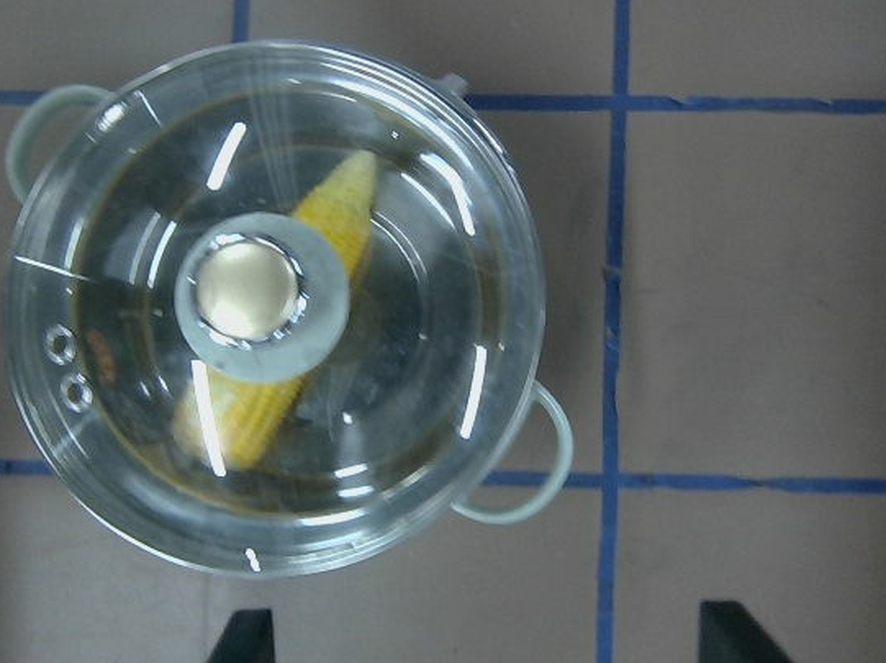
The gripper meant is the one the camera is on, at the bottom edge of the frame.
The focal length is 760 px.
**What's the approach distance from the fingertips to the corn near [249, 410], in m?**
Approx. 0.228 metres.

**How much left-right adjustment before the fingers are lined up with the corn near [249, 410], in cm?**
Left by 10.3 centimetres.

